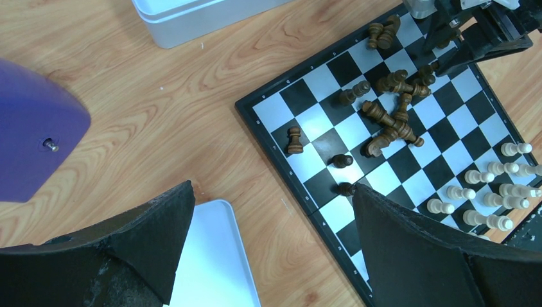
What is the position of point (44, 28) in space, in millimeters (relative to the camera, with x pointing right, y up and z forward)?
(-230, 127, 284)

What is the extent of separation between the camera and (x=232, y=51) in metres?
0.310

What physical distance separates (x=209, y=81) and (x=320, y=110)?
12.4 cm

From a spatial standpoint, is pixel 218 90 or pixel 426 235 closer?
pixel 426 235

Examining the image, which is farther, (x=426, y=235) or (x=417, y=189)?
(x=417, y=189)

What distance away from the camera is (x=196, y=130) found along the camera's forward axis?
29.8cm

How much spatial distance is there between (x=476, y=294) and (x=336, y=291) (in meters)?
0.279

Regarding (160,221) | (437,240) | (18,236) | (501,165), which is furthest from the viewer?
(501,165)

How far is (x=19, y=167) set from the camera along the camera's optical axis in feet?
0.769

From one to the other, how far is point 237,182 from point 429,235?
0.771ft

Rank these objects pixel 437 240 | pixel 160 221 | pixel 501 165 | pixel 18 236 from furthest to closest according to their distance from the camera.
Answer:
pixel 501 165
pixel 18 236
pixel 160 221
pixel 437 240

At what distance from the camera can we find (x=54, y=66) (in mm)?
283

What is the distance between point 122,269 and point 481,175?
357 mm

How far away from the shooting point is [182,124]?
29.7 centimetres

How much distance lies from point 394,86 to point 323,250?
0.195m

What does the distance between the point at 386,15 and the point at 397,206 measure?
0.971 feet

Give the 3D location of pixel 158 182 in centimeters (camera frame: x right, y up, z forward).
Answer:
(-11.6, -3.0, 28.9)

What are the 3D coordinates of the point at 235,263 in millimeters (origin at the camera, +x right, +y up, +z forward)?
(-37, -115, 291)

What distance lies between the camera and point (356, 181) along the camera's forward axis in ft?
0.993

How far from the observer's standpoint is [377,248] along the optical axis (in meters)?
0.114

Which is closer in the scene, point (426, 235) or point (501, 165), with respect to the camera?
point (426, 235)

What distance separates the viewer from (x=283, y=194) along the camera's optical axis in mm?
307

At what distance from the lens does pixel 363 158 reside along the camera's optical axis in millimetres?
306
